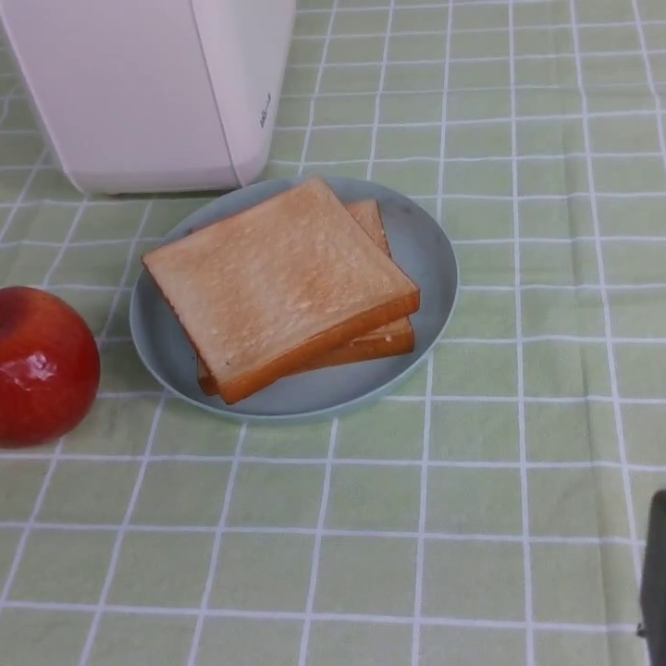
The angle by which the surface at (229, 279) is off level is 0 deg.
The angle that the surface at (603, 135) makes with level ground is 0 deg.
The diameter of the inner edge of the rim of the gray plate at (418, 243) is 17.9 cm.
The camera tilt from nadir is 41 deg.
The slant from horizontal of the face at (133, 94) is 87 deg.
